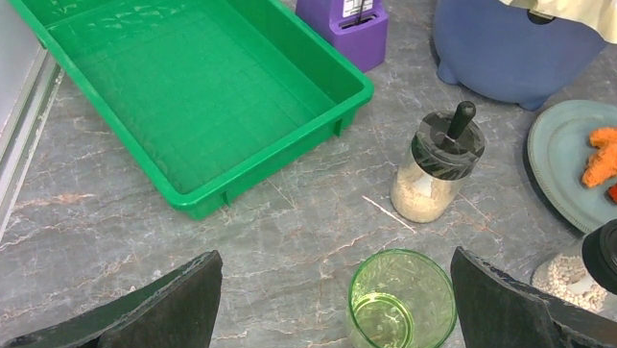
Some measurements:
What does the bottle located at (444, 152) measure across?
58 mm

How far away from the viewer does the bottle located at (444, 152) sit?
356 mm

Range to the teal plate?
510 mm

